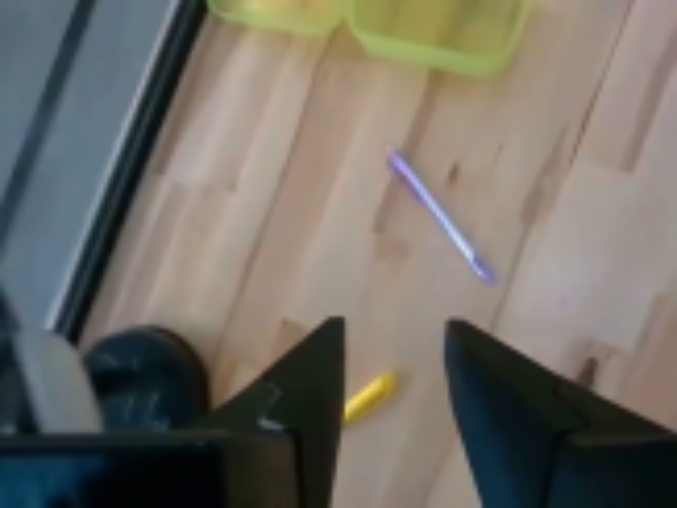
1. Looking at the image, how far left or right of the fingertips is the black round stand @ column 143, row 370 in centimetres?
Left 19.2 centimeters
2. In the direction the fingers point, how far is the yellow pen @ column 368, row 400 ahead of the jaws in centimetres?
20.9 centimeters
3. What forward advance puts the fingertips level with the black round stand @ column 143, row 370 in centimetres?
23.5 centimeters
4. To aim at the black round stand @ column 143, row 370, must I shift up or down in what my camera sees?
Down
